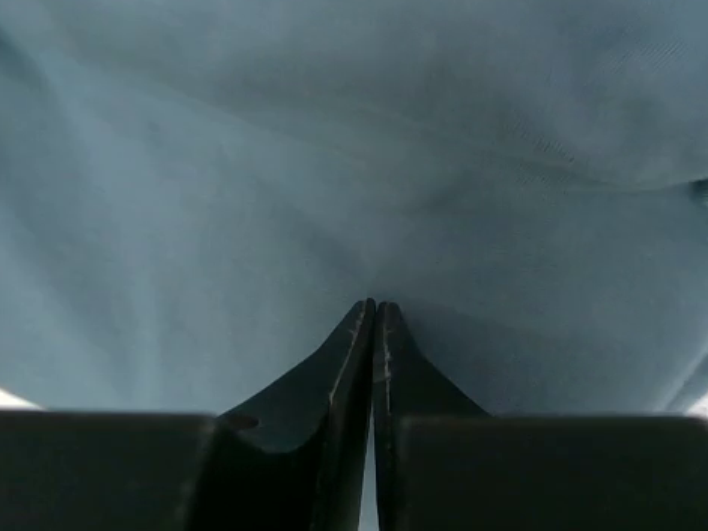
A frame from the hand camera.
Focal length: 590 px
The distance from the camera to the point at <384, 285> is 15.9 centimeters.
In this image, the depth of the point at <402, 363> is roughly 10.2 centimeters.
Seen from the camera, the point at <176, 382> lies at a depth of 18.4 centimeters.
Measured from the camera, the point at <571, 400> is 15.0 centimeters away.
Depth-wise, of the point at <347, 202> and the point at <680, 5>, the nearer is the point at <680, 5>.
